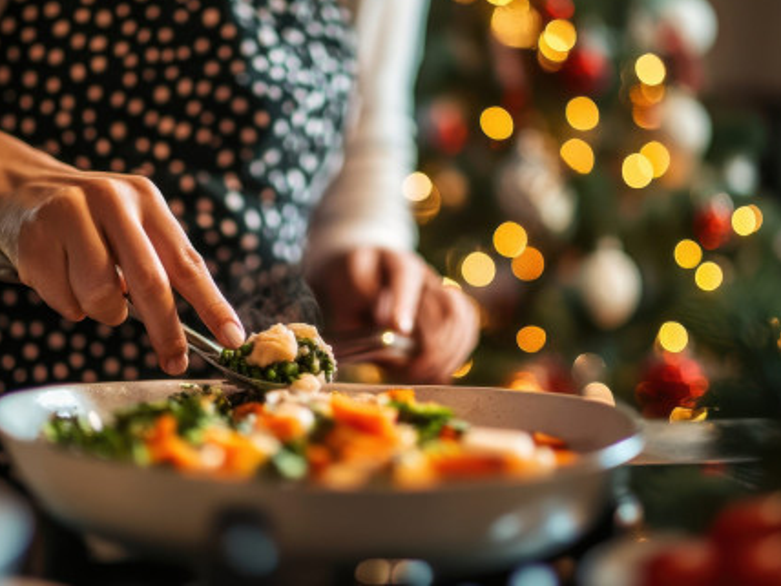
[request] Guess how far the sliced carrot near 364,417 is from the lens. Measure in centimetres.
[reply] 65.5 cm
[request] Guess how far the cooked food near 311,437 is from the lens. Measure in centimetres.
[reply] 64.7 cm
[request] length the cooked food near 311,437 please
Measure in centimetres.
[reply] 21.2 cm
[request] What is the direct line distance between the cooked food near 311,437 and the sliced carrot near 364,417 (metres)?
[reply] 0.024 m
